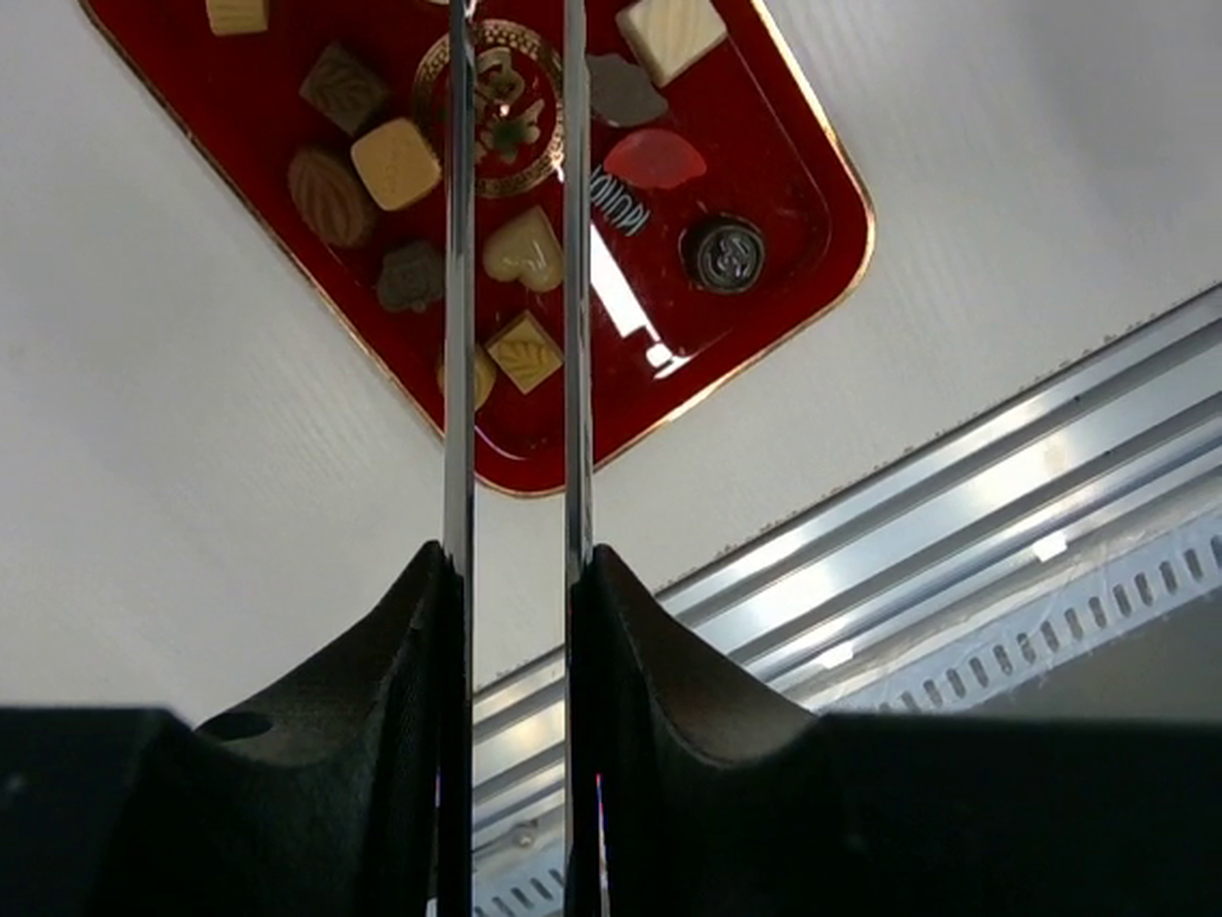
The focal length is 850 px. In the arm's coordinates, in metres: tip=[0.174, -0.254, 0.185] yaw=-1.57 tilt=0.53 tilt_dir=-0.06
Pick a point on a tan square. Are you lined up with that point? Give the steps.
Tan square: at (522, 346)
Going straight down, the gripper lands at: (506, 364)
Gap right in the picture ≈ 0.006 m
Gap up in the picture ≈ 0.006 m
Picture right, in the arm's axes = (cos(yaw), sin(yaw)) = (cos(-1.57), sin(-1.57)) = (0.001, -1.000)
Picture up, in the arm's axes = (-sin(yaw), cos(yaw)) = (1.000, 0.001)
Move = gap right · picture right + gap up · picture up = 0.006 · (0.001, -1.000) + 0.006 · (1.000, 0.001) = (0.006, -0.006) m
Goal = tip + move = (0.174, -0.254) + (0.006, -0.006) = (0.180, -0.260) m
Length of the move = √(0.006² + (-0.006)²) = 0.008 m
Lined up (within 0.02 m)? 0.008 < 0.02, so yes
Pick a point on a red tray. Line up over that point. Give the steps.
Red tray: at (780, 175)
Going straight down, the gripper lands at: (506, 364)
Gap right in the picture ≈ 0.096 m
Gap up in the picture ≈ 0.063 m
Picture right, in the arm's axes = (cos(yaw), sin(yaw)) = (cos(-1.57), sin(-1.57)) = (0.001, -1.000)
Picture up, in the arm's axes = (-sin(yaw), cos(yaw)) = (1.000, 0.001)
Move = gap right · picture right + gap up · picture up = 0.096 · (0.001, -1.000) + 0.063 · (1.000, 0.001) = (0.063, -0.096) m
Goal = tip + move = (0.174, -0.254) + (0.063, -0.096) = (0.237, -0.350) m
Length of the move = √(0.063² + (-0.096)²) = 0.115 m
Already lined up (within 0.02 m)? 0.115 ≥ 0.02, so no
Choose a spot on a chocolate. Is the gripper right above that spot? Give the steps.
Chocolate: at (722, 250)
Going straight down, the gripper lands at: (506, 364)
Gap right in the picture ≈ 0.074 m
Gap up in the picture ≈ 0.039 m
Picture right, in the arm's axes = (cos(yaw), sin(yaw)) = (cos(-1.57), sin(-1.57)) = (0.001, -1.000)
Picture up, in the arm's axes = (-sin(yaw), cos(yaw)) = (1.000, 0.001)
Move = gap right · picture right + gap up · picture up = 0.074 · (0.001, -1.000) + 0.039 · (1.000, 0.001) = (0.039, -0.074) m
Goal = tip + move = (0.174, -0.254) + (0.039, -0.074) = (0.213, -0.328) m
Length of the move = √(0.039² + (-0.074)²) = 0.084 m
Lined up (within 0.02 m)? 0.084 ≥ 0.02, so no
